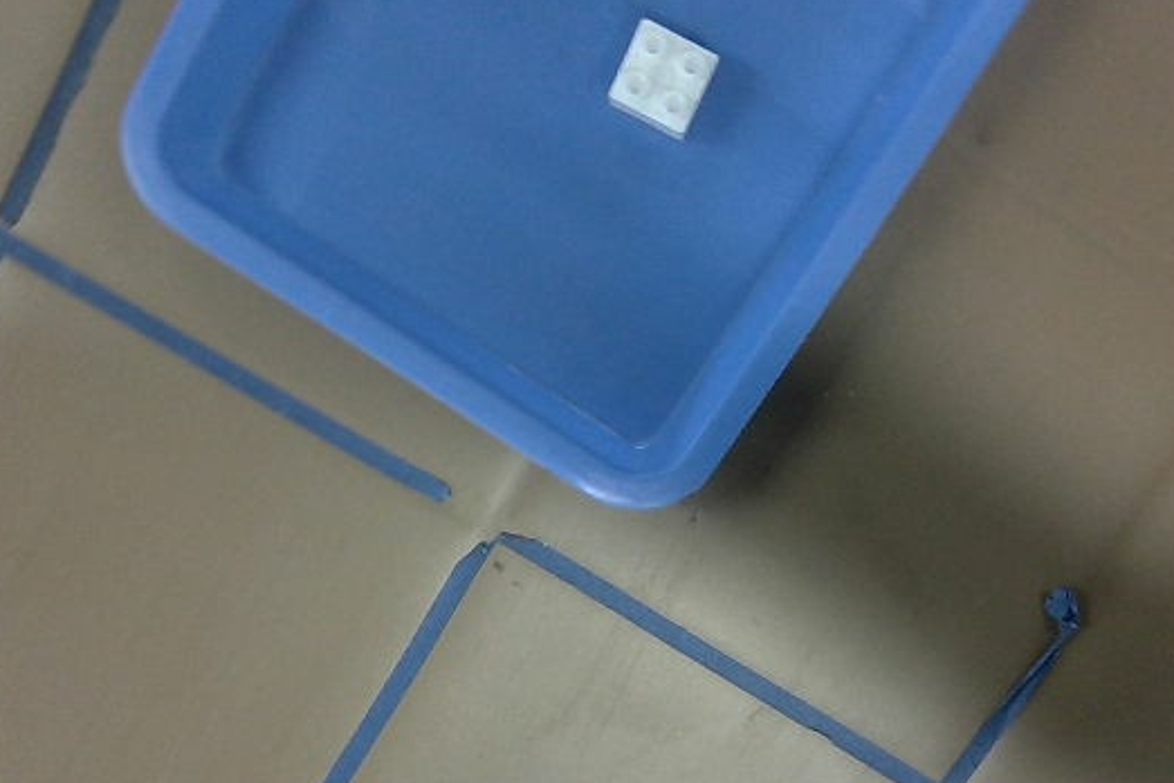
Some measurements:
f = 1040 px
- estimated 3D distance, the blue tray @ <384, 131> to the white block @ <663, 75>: 4.6 in
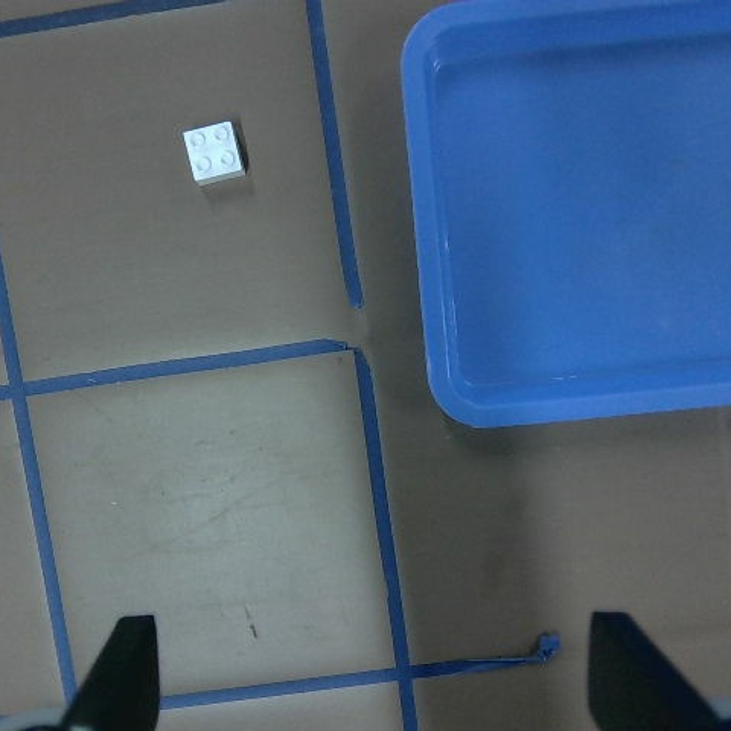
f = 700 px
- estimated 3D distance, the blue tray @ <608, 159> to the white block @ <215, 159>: 10.3 in
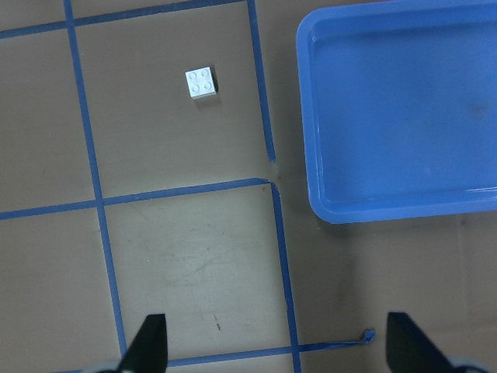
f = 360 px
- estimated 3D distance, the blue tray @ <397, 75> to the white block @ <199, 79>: 10.3 in
